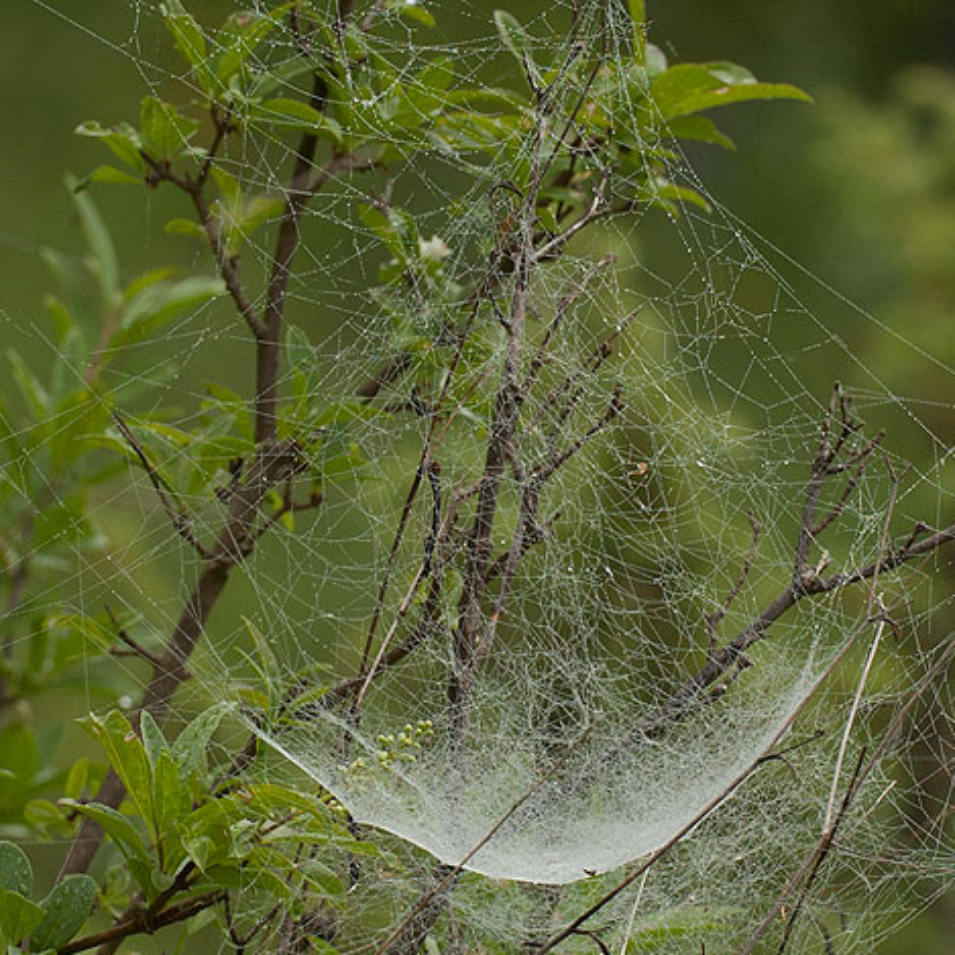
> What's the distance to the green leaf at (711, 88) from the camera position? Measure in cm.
~54.1 cm
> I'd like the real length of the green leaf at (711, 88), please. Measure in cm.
~3.6 cm
